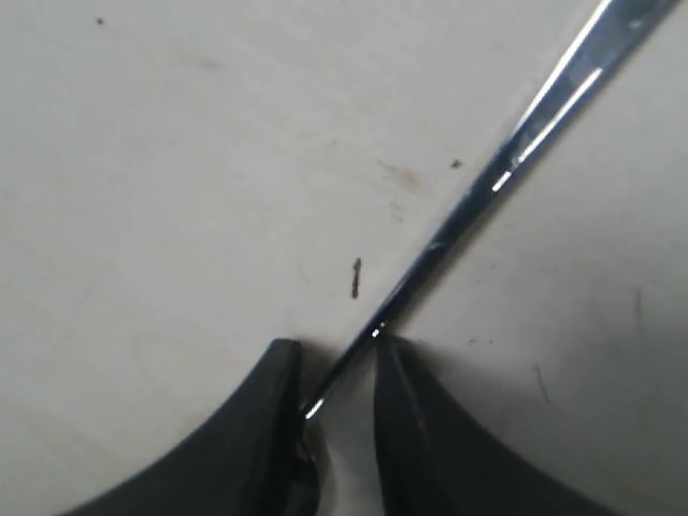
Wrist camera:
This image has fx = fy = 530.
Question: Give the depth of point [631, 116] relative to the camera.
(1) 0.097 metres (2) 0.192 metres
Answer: 1

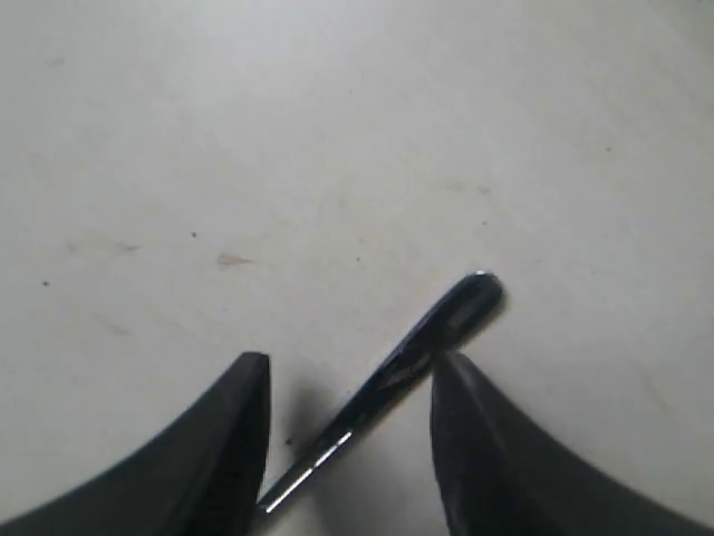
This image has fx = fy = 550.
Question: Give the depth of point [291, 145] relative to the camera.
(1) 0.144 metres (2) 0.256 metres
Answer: 1

